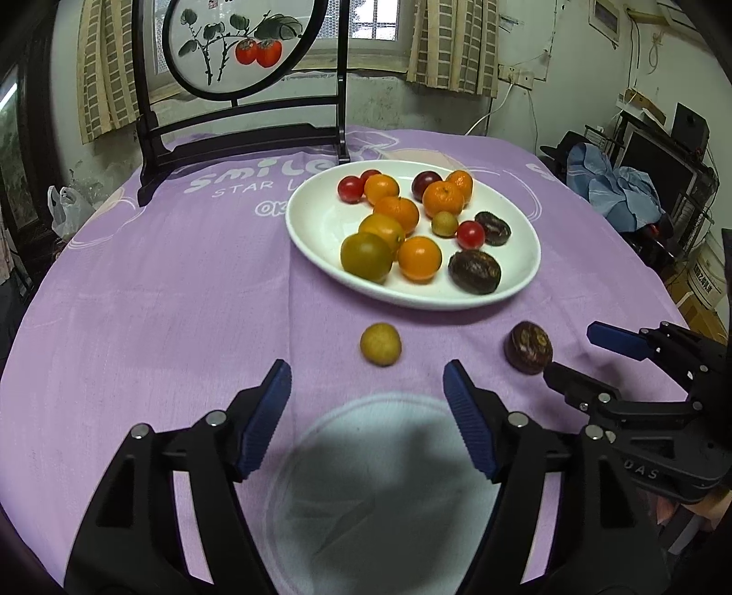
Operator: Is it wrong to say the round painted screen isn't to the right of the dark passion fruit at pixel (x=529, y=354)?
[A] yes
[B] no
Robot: B
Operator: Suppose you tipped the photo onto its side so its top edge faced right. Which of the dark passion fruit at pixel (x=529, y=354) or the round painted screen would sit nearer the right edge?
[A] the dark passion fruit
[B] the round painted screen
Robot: B
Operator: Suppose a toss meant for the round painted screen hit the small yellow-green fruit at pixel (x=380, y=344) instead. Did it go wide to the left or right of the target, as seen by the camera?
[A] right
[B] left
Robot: A
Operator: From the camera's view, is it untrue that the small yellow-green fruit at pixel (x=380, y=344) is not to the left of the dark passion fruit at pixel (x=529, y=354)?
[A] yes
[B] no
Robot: A
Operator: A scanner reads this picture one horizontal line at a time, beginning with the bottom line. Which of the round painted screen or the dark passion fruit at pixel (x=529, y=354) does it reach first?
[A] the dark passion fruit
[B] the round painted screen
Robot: A
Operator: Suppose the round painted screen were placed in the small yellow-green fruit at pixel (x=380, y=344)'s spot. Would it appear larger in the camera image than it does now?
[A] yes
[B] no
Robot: A
